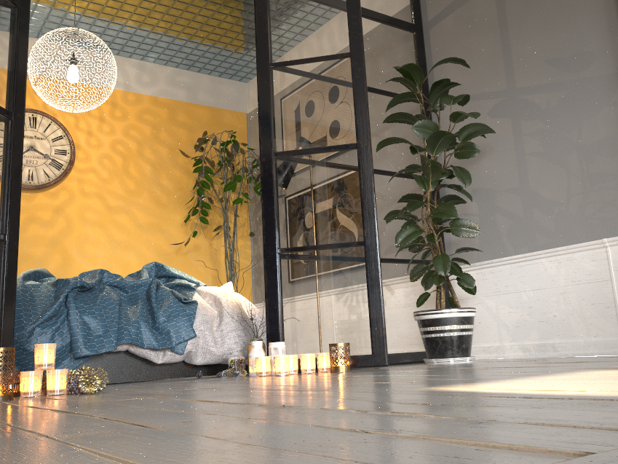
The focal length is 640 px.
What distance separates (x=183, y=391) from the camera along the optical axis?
2.28 m

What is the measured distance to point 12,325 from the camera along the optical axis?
9.18 feet

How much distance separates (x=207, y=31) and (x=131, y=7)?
73 cm

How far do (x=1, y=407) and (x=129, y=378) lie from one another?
1.57m

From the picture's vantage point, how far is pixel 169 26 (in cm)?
565

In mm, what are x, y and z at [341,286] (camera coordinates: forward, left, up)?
(3471, -173, -292)

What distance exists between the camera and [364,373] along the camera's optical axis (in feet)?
9.56

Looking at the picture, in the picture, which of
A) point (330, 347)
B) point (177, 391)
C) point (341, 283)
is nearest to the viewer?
point (177, 391)

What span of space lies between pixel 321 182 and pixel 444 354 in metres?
1.16

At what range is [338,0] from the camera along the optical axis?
12.3ft

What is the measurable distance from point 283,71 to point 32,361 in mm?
2049

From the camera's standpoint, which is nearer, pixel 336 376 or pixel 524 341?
pixel 336 376

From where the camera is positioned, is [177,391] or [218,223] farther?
[218,223]

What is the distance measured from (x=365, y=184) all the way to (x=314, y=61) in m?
0.81

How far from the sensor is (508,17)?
3.99 m

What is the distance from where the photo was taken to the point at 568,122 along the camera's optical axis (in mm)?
3598

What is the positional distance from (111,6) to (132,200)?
1.72 metres

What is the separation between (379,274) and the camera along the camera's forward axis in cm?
343

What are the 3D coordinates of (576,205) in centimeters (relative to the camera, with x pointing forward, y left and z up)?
(354, -148, 15)

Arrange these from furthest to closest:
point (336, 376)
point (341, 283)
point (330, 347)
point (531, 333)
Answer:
point (531, 333)
point (341, 283)
point (330, 347)
point (336, 376)

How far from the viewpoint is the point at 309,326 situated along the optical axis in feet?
11.4

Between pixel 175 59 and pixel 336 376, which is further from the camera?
pixel 175 59

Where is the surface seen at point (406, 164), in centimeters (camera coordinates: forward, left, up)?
(431, -66, 46)
